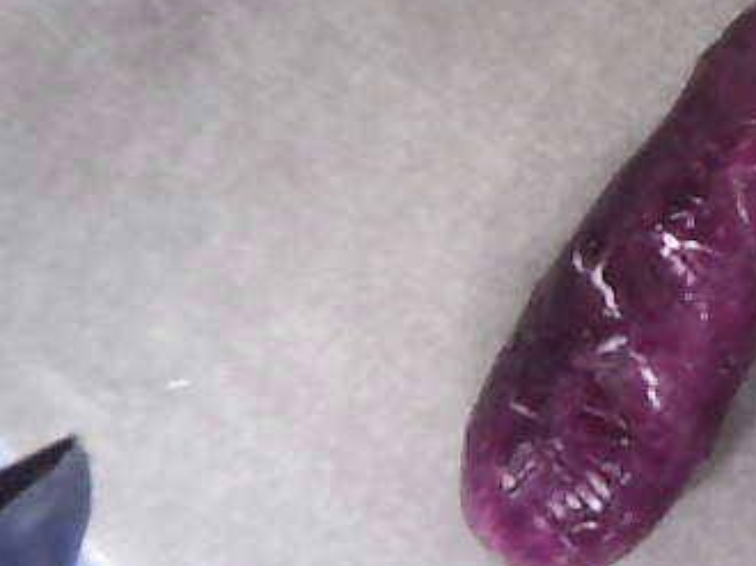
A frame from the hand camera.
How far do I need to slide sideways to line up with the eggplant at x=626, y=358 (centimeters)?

right 2.6 cm

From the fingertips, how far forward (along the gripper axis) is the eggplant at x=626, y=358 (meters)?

about 0.029 m

